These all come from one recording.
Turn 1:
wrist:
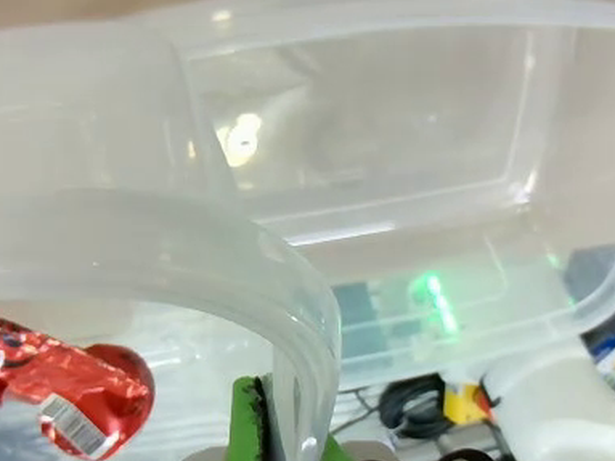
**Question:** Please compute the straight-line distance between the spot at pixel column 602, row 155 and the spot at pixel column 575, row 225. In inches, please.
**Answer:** 2.6 inches

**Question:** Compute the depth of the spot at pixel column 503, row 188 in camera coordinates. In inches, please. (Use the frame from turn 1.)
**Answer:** 15.0 inches

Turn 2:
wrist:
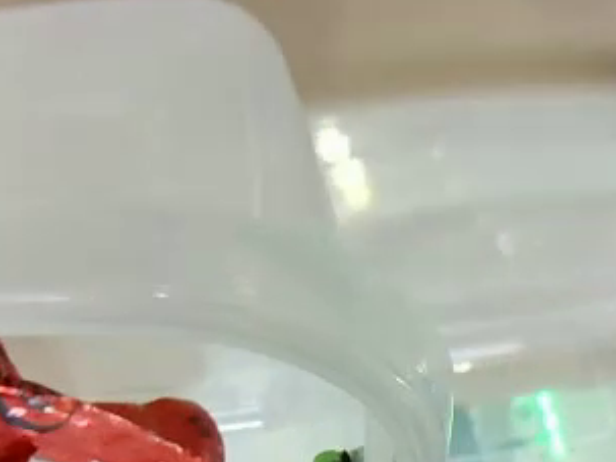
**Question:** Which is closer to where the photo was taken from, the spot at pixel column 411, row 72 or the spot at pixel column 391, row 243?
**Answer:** The spot at pixel column 411, row 72

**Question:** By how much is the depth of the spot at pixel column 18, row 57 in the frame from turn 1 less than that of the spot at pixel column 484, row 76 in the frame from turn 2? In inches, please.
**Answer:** 2.6 inches

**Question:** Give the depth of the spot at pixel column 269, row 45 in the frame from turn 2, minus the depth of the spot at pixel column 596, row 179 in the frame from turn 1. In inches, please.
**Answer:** -3.7 inches

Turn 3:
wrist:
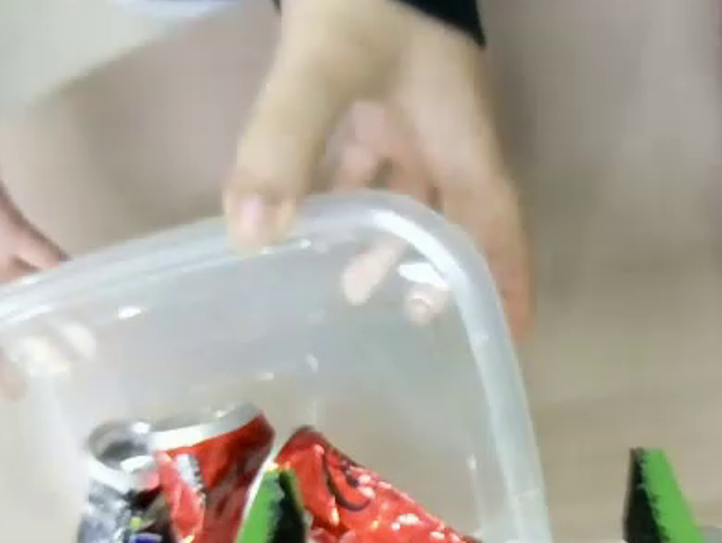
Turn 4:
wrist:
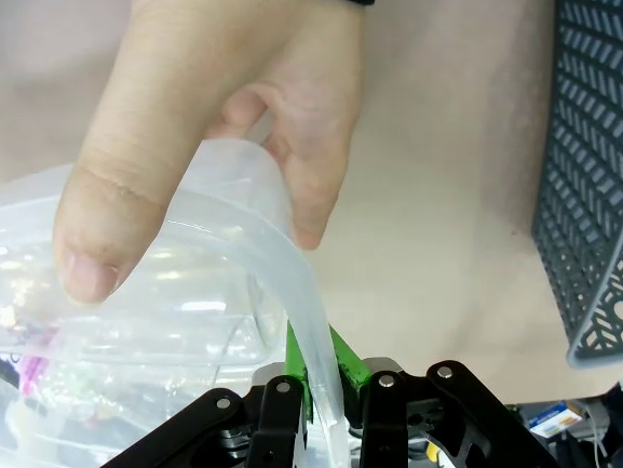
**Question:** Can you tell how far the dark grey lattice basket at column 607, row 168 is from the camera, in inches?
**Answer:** 6.6 inches

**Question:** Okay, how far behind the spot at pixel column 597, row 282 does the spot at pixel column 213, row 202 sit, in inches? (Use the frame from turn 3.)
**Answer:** 3.2 inches

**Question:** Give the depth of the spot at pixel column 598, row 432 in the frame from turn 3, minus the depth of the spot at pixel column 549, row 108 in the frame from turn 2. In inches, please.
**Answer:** 2.1 inches

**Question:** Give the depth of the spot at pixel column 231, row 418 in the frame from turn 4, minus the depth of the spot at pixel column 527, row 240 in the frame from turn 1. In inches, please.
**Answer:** -12.6 inches

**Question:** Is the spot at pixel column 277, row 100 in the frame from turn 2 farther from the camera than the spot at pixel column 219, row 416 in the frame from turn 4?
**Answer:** Yes

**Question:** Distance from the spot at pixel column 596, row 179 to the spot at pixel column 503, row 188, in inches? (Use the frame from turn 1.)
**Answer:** 3.3 inches

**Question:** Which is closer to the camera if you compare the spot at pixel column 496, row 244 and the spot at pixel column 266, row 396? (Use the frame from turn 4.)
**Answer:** The spot at pixel column 266, row 396

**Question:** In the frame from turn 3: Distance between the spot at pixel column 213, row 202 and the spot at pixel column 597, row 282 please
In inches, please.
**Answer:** 9.8 inches

